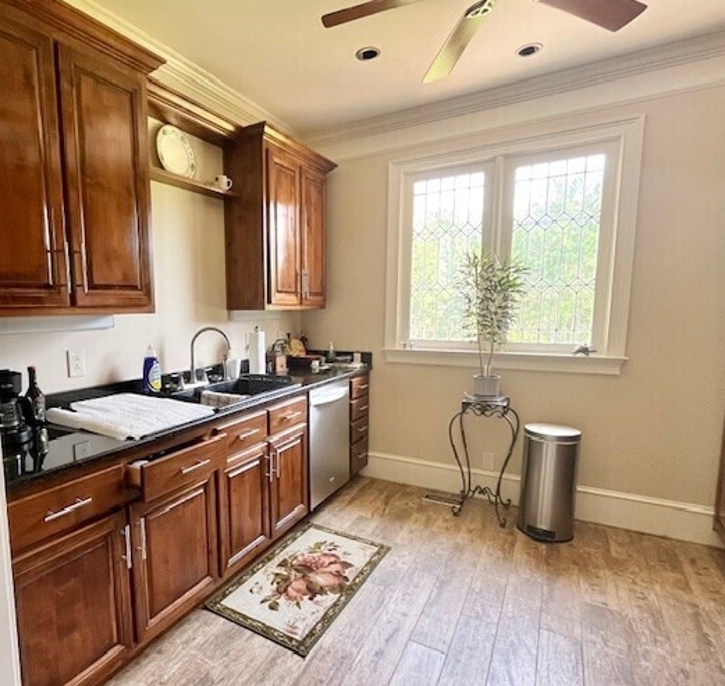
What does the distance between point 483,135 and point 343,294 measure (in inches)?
60.3

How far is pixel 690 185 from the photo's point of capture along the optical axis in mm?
2279

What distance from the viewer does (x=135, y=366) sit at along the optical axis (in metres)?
2.30

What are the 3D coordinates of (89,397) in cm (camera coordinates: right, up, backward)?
(-133, -27, -205)

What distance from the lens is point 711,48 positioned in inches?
85.5

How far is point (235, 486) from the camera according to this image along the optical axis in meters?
1.99

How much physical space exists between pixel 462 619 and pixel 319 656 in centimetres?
66

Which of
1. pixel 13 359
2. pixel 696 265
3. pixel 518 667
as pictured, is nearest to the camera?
pixel 518 667

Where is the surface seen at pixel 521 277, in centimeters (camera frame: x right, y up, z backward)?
(109, 44, -275)

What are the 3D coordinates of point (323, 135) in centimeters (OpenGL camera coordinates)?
(-30, 165, -337)

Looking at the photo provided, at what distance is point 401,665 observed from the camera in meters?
1.52

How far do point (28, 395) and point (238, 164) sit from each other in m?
1.81

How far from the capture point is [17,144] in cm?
150

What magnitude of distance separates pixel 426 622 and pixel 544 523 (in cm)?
106

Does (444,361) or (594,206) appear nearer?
(594,206)

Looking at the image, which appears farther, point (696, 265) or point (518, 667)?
point (696, 265)

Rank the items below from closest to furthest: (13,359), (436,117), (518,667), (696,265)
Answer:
(518,667), (13,359), (696,265), (436,117)

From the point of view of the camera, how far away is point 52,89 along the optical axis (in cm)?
160

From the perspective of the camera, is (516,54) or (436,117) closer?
(516,54)

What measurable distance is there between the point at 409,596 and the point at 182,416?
1.37 meters

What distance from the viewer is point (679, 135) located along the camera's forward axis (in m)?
2.30

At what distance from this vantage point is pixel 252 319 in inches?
122

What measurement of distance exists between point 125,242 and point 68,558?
1269 mm
